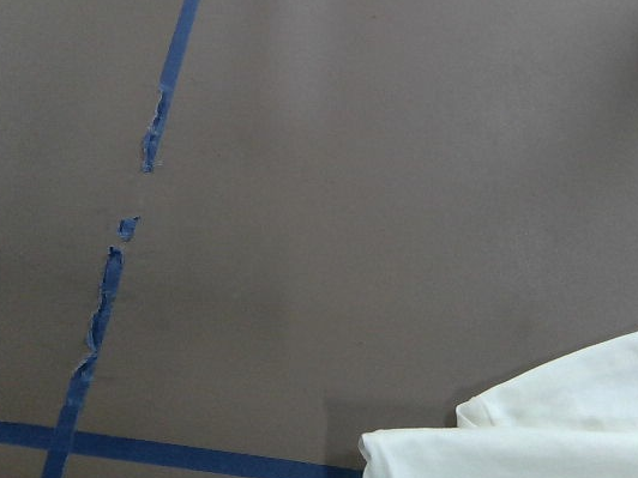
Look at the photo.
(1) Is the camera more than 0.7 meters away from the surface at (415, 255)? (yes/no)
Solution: no
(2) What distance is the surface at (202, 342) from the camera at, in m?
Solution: Around 0.28 meters.
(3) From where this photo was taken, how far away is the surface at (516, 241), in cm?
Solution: Roughly 32 centimeters from the viewpoint.
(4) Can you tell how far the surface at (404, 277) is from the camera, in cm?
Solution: Around 31 centimeters.
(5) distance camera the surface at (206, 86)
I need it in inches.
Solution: The surface at (206, 86) sits about 13 inches away.
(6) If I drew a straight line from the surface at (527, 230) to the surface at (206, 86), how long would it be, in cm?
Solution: Roughly 21 centimeters in a straight line.
